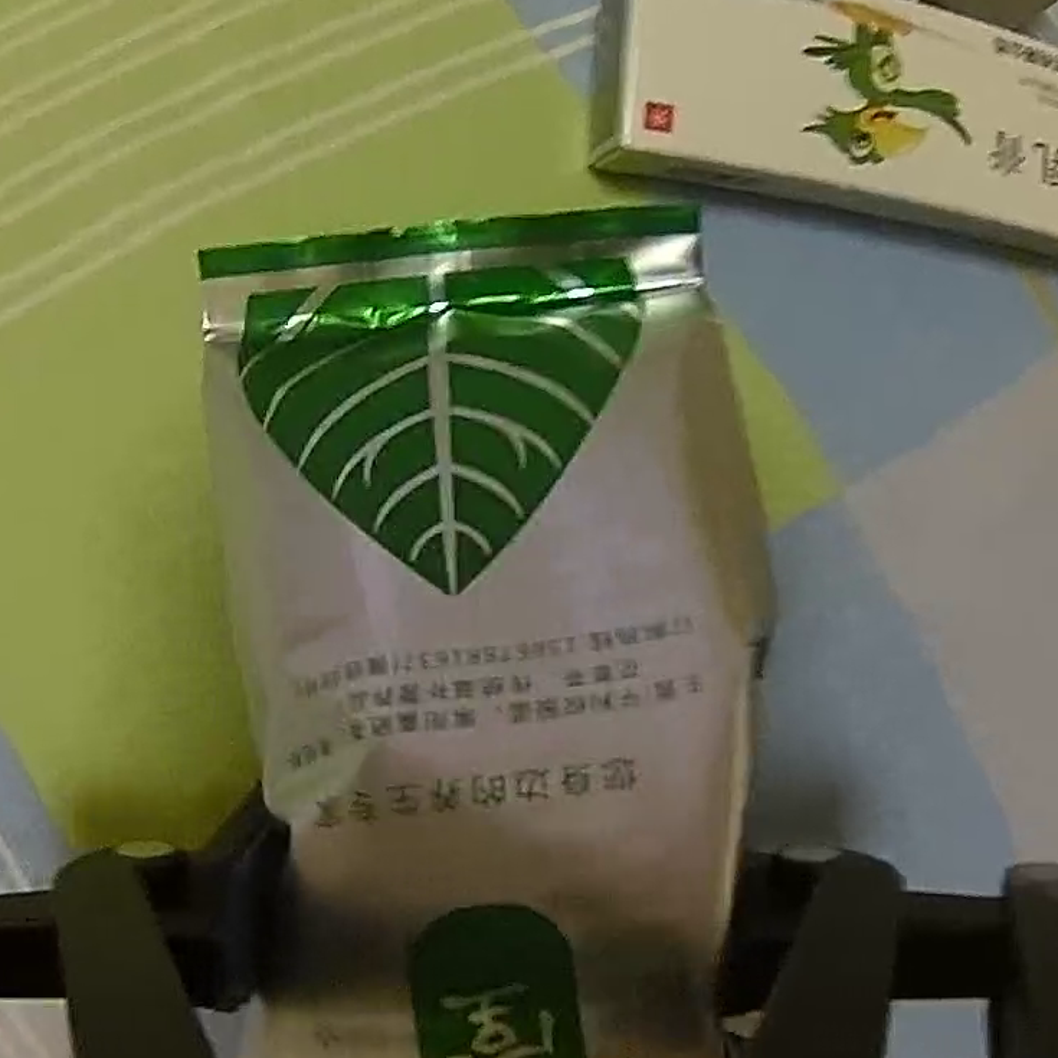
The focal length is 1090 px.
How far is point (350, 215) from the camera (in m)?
0.191
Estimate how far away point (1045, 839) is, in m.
0.201
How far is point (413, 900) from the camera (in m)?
0.107
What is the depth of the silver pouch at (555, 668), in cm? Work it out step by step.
True size ≈ 5.3 cm
Opposite edges: (249, 695), (764, 651)
Apparent size = √((764 − 249)² + (695 − 651)²) = 517 px
Distance = focal length × true size ÷ apparent size = 1090 × 5.3 ÷ 517 = 11.2 cm
